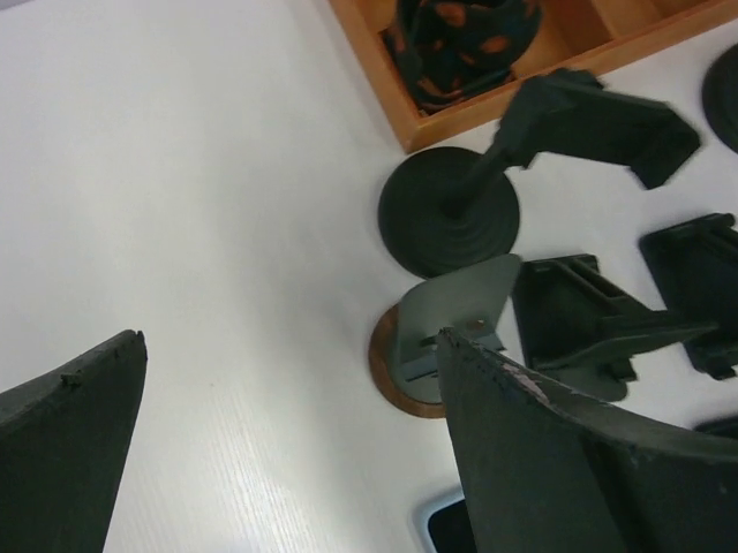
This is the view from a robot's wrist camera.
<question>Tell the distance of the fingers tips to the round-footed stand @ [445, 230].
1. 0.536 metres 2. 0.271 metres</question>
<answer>2.</answer>
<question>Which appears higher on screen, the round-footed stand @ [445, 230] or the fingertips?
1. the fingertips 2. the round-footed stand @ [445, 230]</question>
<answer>2.</answer>
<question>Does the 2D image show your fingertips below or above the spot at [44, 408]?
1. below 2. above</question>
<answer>2.</answer>
